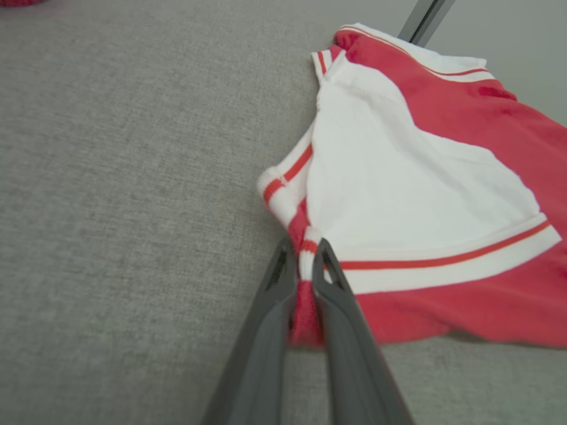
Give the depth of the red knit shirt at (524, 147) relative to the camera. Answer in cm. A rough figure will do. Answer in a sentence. The estimated depth of the red knit shirt at (524, 147) from the camera is 21 centimetres.
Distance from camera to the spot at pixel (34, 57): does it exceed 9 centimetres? Yes.
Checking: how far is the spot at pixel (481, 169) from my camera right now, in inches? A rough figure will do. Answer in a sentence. From the lens, the spot at pixel (481, 169) is about 7 inches away.
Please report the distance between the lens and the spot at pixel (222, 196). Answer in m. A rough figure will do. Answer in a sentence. In camera coordinates, the spot at pixel (222, 196) has a depth of 0.12 metres.
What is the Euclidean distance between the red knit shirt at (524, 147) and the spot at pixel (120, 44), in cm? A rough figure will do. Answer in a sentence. The direct distance between the red knit shirt at (524, 147) and the spot at pixel (120, 44) works out to 28 centimetres.
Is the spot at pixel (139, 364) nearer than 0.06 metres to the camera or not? No.
